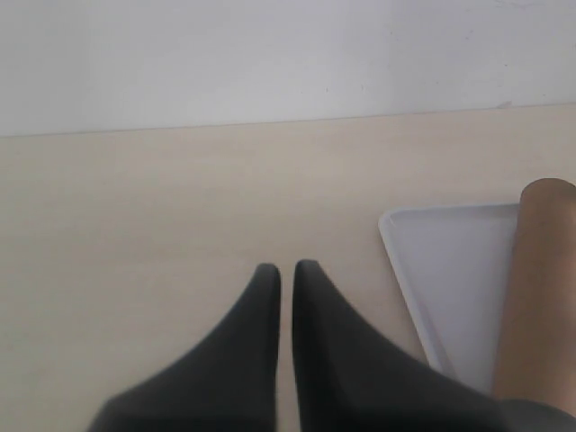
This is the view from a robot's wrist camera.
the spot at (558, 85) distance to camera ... 664 millimeters
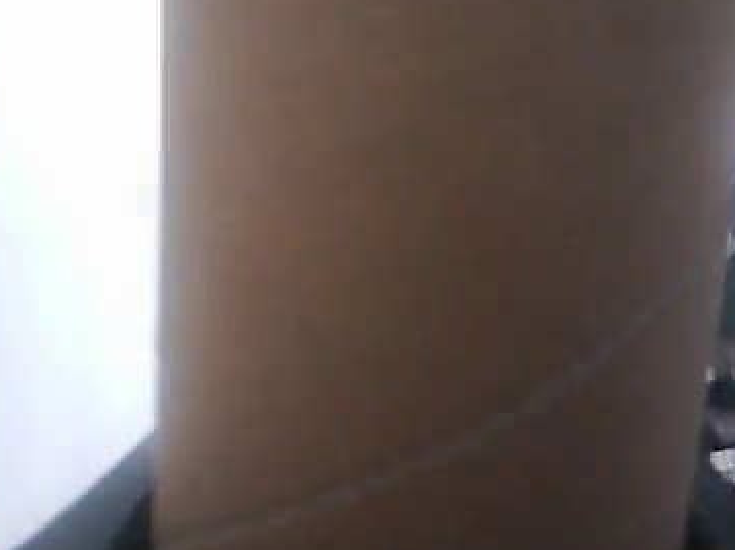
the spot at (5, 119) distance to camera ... 566 millimeters
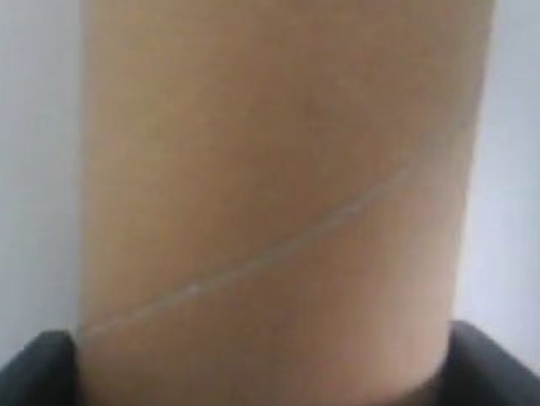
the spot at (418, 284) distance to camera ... 94 millimeters
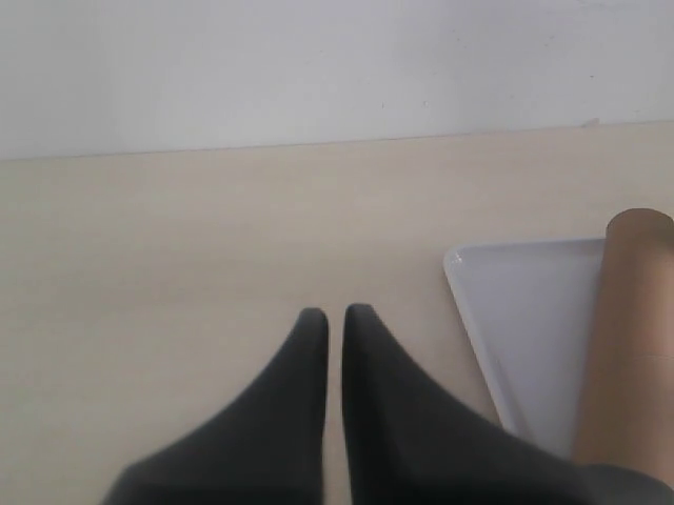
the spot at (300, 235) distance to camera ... 489 millimeters
